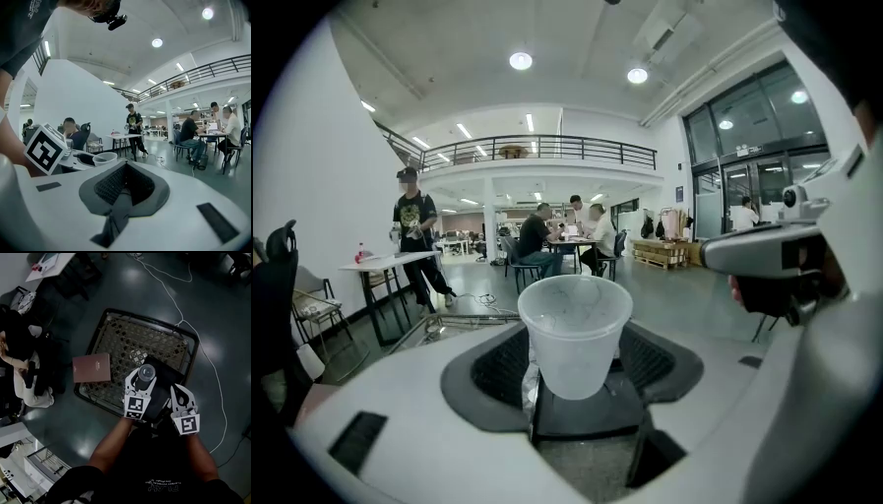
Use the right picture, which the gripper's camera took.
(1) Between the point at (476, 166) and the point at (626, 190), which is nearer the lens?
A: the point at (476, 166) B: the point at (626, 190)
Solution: A
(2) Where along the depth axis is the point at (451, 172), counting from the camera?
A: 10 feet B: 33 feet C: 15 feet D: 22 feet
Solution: A
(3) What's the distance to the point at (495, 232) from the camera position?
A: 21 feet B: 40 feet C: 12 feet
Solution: C
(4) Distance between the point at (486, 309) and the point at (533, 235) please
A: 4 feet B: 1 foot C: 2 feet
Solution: A
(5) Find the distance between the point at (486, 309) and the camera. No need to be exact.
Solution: 5 feet
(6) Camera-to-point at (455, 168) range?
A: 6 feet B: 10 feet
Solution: B
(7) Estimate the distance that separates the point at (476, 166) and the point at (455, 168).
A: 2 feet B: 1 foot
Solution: A
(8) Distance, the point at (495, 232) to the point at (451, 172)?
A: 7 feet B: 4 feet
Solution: A
